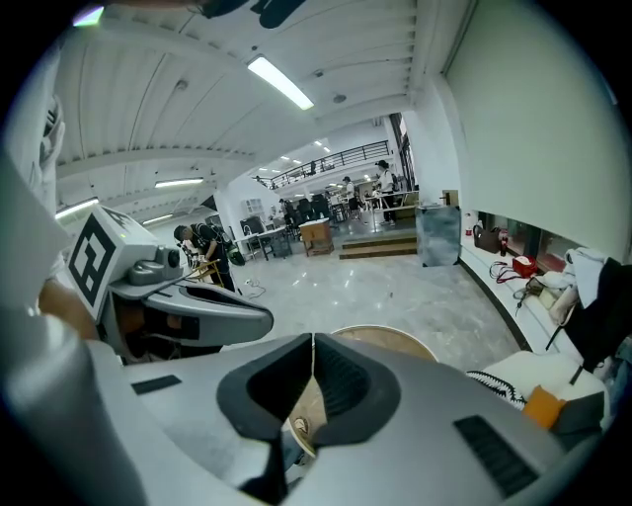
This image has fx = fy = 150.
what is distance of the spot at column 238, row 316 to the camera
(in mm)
About 110 millimeters.
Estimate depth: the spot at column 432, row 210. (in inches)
About 60.0 inches.
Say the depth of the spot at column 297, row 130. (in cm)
About 265.4 centimeters.
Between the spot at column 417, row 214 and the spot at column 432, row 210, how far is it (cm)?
About 37.7 centimeters.
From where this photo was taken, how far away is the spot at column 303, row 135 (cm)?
About 268.3 centimeters.
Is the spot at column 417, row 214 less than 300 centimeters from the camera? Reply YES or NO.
YES.
